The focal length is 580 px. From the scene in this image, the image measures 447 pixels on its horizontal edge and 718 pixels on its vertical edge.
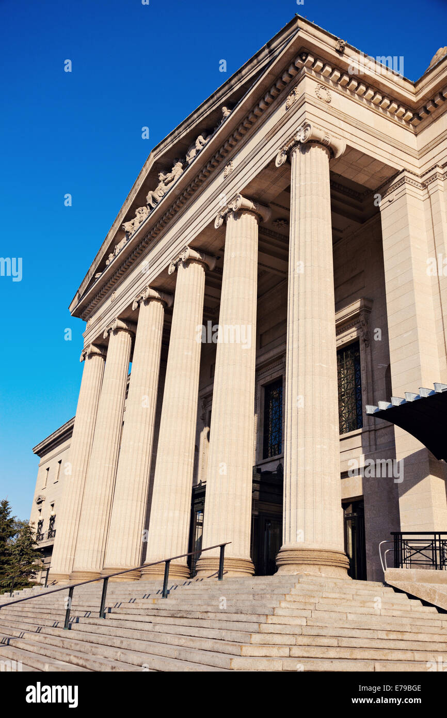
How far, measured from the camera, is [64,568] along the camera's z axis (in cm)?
2966

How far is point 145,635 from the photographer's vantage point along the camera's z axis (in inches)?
405

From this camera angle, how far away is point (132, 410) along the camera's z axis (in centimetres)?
2561

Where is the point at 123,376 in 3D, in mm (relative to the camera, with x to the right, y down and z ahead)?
(-5138, 916, 30062)

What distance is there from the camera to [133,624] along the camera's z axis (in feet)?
38.4

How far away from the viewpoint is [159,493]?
68.6 ft

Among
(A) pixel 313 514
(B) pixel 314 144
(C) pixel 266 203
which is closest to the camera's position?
(A) pixel 313 514

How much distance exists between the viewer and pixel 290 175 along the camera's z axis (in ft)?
64.3

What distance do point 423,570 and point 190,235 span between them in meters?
16.2

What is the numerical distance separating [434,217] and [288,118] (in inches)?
222

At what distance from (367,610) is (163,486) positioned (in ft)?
36.9

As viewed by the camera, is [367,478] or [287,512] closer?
[287,512]

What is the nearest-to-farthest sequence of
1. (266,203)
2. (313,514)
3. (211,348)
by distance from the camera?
(313,514)
(266,203)
(211,348)

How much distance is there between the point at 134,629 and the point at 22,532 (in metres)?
33.9

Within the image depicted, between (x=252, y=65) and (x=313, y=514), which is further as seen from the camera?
(x=252, y=65)

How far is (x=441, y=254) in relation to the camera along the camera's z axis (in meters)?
18.1

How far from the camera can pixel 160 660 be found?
7777 millimetres

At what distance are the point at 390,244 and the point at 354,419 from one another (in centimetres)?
663

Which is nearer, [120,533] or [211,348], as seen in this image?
[120,533]

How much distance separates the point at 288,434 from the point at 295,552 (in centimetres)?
300

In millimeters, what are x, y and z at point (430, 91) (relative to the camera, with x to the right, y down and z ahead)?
(6893, -8906, 19484)

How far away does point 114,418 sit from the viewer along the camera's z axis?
29.3m

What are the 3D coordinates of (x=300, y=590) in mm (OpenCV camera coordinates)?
(1418, 4274, 10812)
